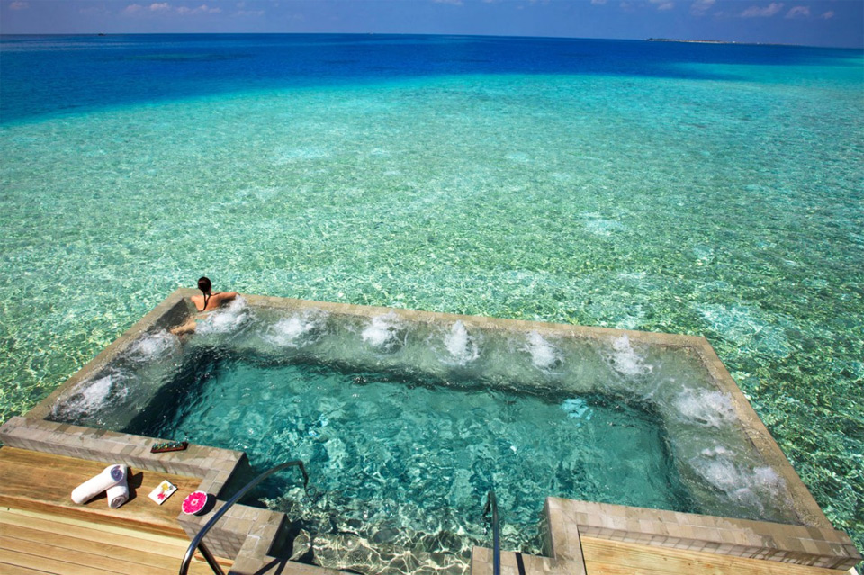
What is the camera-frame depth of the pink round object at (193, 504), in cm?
382.0
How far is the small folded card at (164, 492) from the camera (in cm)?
412.5
